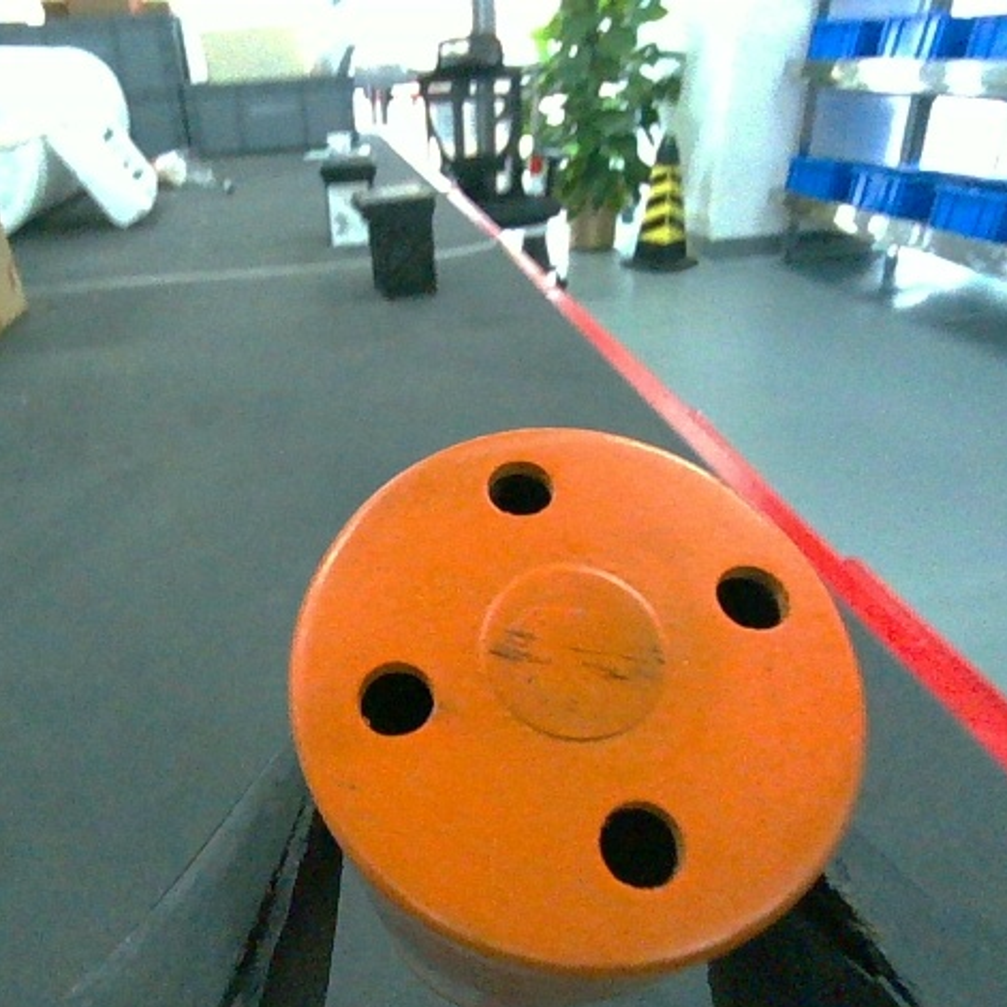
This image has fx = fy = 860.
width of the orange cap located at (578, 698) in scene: 4.3 cm.
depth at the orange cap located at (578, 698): 6.4 cm.
